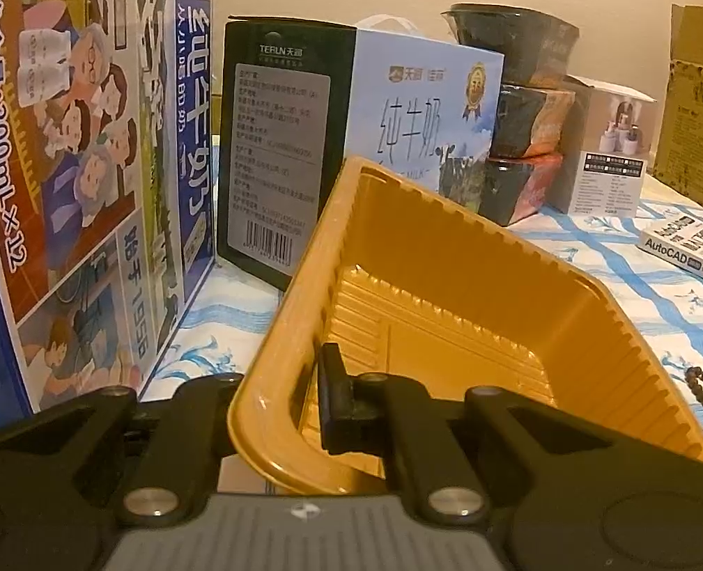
[request] Would you say point (x=274, y=136) or point (x=424, y=438) is farther from the camera? Format: JSON
[reply] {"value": "point (x=274, y=136)"}
[request] Where along the depth axis is point (x=445, y=75), counting from the camera in centimeters? Roughly is fine. Format: JSON
[reply] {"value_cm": 42}
[request] What's the distance to point (x=352, y=183) from the camera position in centimeters? Roughly is fine. Format: JSON
[reply] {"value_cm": 28}
[request] what's the gap in depth from point (x=304, y=104) to point (x=580, y=166)
(Unit: centimeters) Roughly is fine. Format: JSON
[reply] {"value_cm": 32}
[request] What is the true 3D distance from point (x=445, y=75) to point (x=352, y=183) in centimeters? Roughly is fine. Format: JSON
[reply] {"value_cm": 20}
